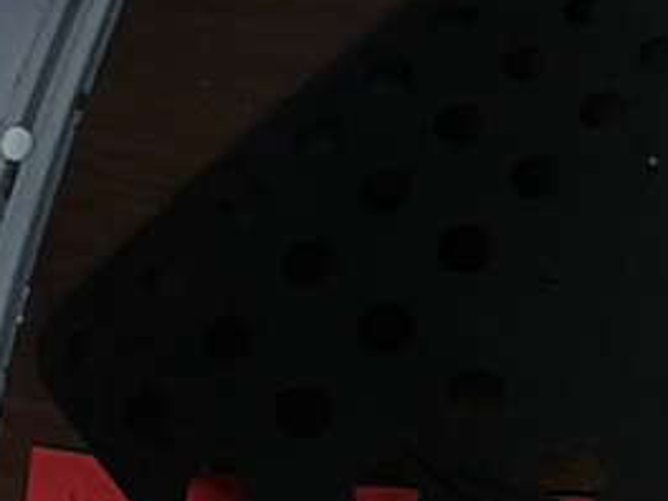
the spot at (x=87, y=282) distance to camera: 35.3 cm.
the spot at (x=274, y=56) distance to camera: 39.2 cm.
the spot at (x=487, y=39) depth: 37.1 cm.
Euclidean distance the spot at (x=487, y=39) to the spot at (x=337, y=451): 19.5 cm.
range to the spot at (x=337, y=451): 29.1 cm.
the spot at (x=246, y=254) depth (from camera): 34.1 cm.
